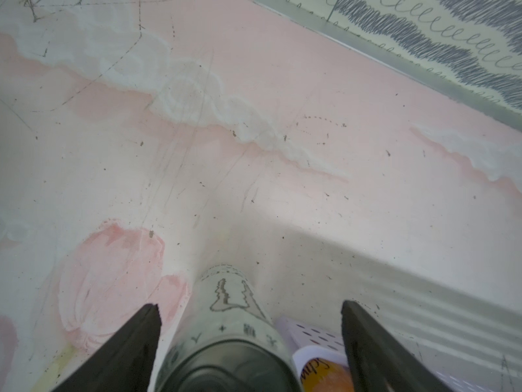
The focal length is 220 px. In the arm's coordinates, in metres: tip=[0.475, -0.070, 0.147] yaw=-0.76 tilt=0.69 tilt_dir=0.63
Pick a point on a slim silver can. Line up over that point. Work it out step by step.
Slim silver can: pixel (232, 322)
Spot straight below the gripper: (250, 315)
Error right in the image ≈ -0.008 m
Error up in the image ≈ 0.000 m
Image right, in the arm's axes = (cos(yaw), sin(yaw)) = (cos(-0.76), sin(-0.76)) = (0.725, -0.689)
Image up, in the arm's axes = (-sin(yaw), cos(yaw)) = (0.689, 0.725)
Move = error right × image right + error up × image up = -0.008 × (0.725, -0.689) + 0.000 × (0.689, 0.725) = (-0.006, 0.006) m
Target = tip + move = (0.475, -0.070) + (-0.006, 0.006) = (0.469, -0.064) m
Distance to move = √((-0.006)² + 0.006²) = 0.008 m
Lined up before the move (within 0.02 m)? 0.008 < 0.02, so yes
